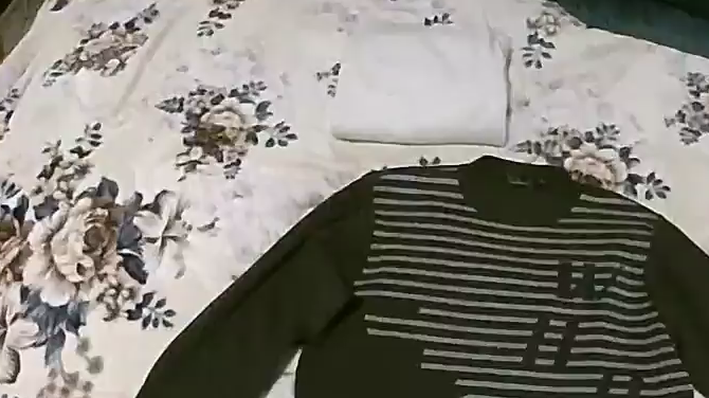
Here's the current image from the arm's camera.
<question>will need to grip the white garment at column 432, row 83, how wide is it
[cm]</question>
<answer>25.4 cm</answer>
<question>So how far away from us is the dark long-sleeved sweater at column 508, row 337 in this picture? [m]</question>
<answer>0.785 m</answer>
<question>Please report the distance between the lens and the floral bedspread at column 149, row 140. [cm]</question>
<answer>94.2 cm</answer>
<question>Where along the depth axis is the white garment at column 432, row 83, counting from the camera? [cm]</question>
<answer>94.8 cm</answer>
